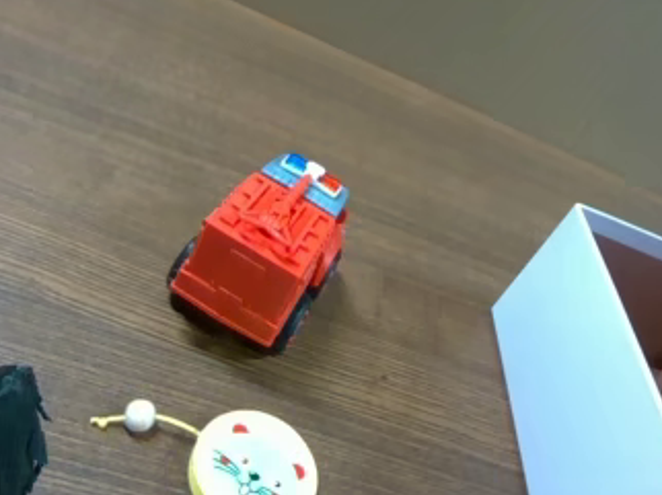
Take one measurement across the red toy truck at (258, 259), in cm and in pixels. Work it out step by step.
Physical size: about 8.5 cm
Opposite edges: (217, 324), (319, 165)
Size in the image = sqrt((319 - 217)^2 + (324 - 165)^2) = 189 px
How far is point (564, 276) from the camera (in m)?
0.342
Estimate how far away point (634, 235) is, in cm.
37.3
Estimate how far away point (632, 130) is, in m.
0.649
